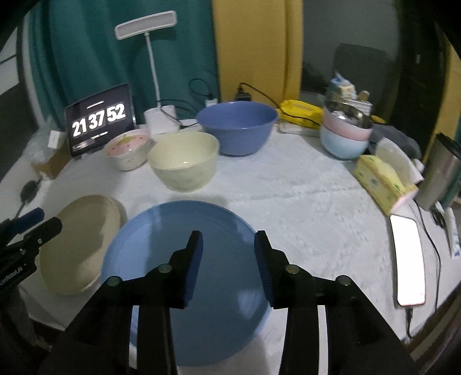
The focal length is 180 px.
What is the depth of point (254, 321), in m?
0.130
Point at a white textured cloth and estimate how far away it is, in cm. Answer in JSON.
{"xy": [290, 190], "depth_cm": 28.1}
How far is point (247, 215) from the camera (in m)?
0.252
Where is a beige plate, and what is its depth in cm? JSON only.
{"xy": [87, 213], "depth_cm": 25.2}
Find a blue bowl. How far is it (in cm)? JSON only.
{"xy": [236, 130], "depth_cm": 28.0}
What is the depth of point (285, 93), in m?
0.440
